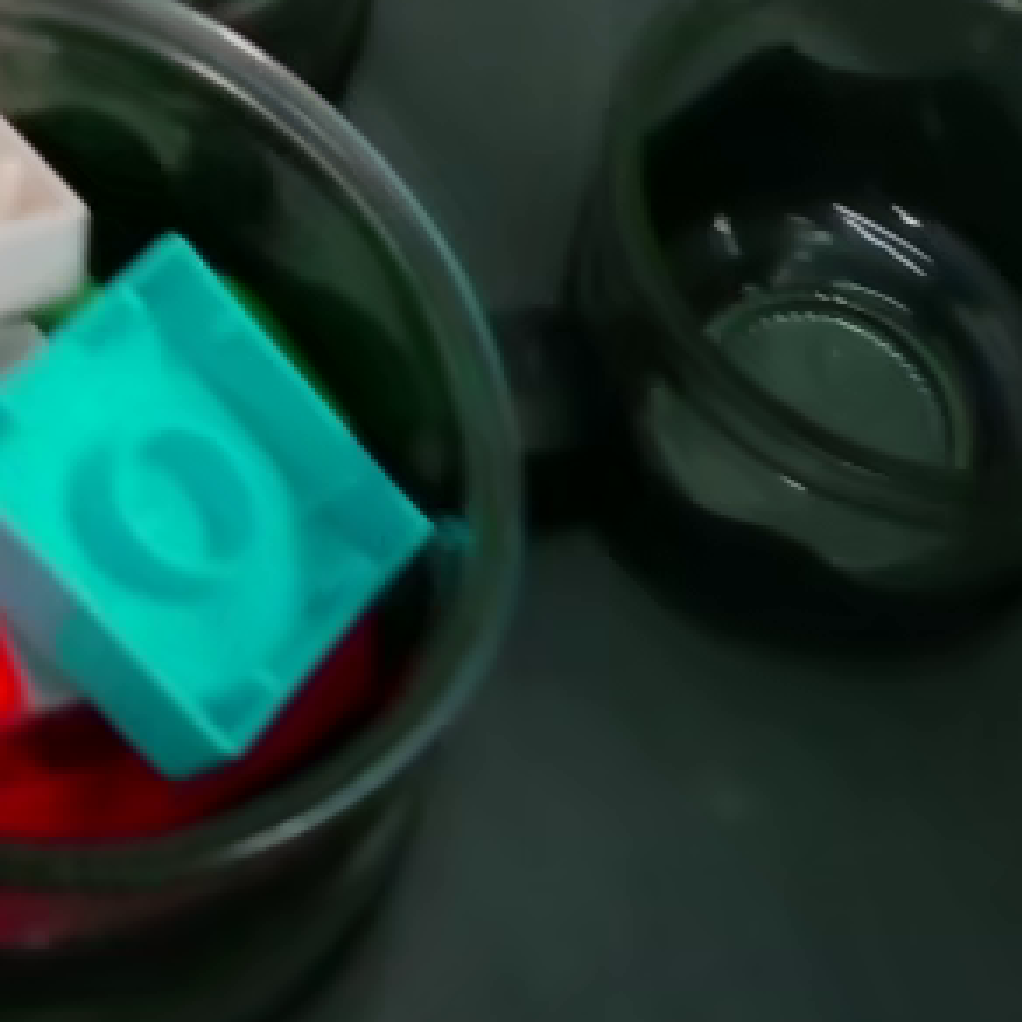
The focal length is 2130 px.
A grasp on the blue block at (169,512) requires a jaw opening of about 1.3 in.
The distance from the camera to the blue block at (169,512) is 6.9 in.
